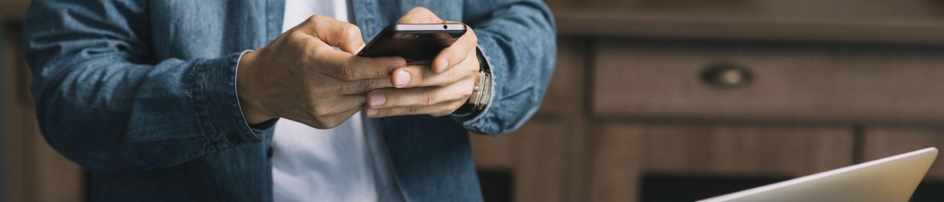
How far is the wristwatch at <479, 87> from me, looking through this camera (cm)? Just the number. 125.9
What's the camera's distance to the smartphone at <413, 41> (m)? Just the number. 1.032
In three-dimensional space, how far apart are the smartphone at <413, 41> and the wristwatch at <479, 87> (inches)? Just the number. 9.3
